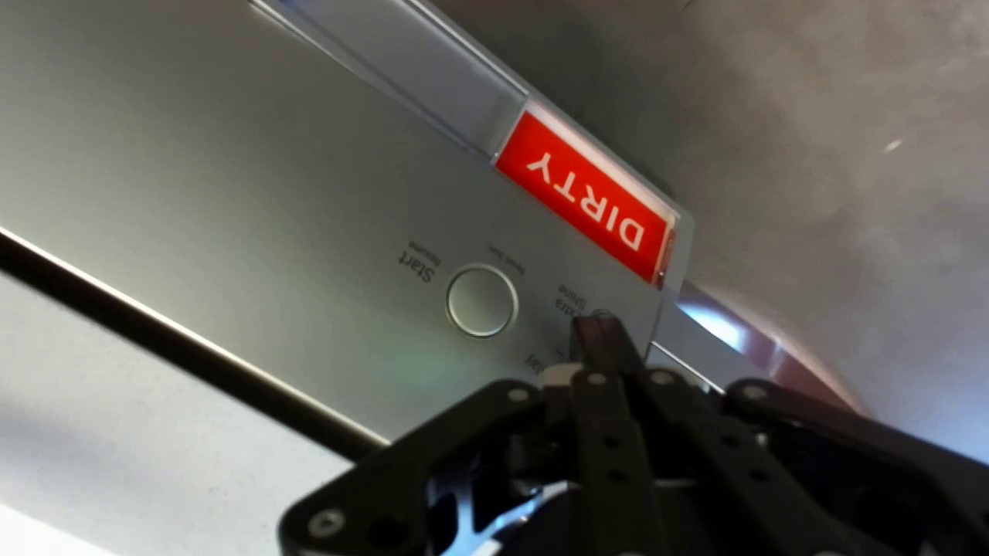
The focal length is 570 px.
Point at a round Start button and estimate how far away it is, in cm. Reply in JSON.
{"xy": [480, 301], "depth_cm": 16.7}
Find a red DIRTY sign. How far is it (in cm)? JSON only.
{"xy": [582, 192], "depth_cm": 21.3}
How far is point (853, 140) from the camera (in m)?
0.811
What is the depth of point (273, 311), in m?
0.144
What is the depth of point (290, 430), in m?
0.139
